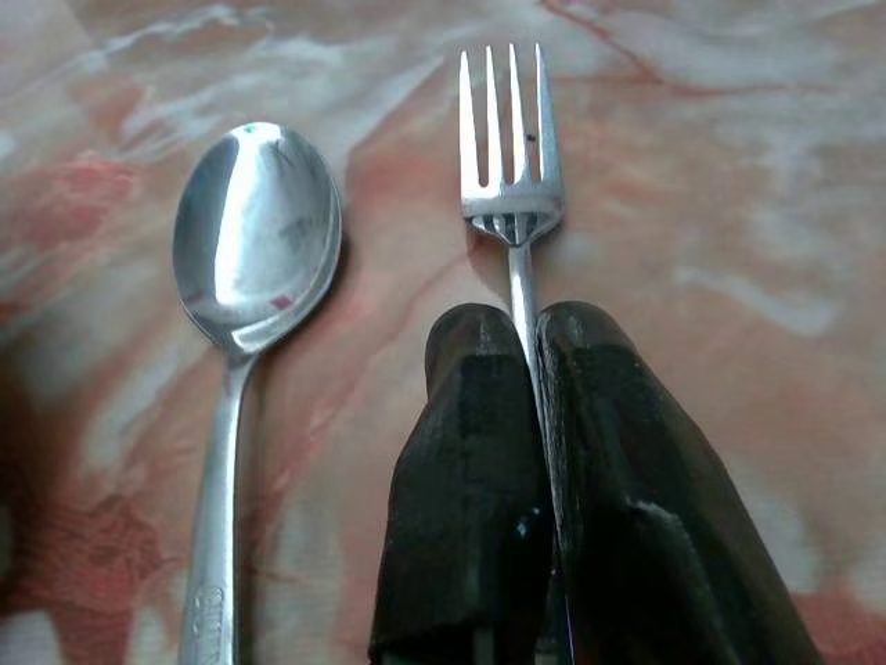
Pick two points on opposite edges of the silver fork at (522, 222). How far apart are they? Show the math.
Physical span ≈ 2.0 cm
Endpoints: (472, 224), (559, 221)
Apparent span = √((559 − 472)² + (224 − 221)²) = 87 px
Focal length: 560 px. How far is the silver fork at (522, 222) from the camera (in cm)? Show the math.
Distance = focal length × physical span / apparent span = 560 × 2.0 / 87 = 12.9 cm
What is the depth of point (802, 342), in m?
0.111
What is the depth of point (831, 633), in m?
0.083
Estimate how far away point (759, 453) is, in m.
0.100
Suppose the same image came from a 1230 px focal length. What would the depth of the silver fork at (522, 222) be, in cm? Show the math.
Distance = focal length × physical span / apparent span = 1230 × 2.0 / 87 = 28.3 cm
